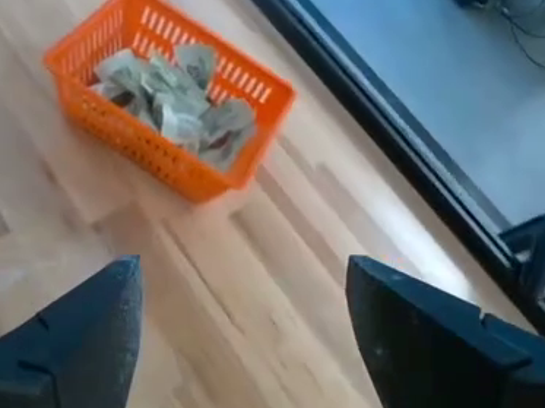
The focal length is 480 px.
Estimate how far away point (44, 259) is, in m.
0.294
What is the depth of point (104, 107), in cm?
30.7
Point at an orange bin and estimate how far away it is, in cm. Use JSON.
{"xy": [135, 22], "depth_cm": 36.6}
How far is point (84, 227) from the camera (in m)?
0.313
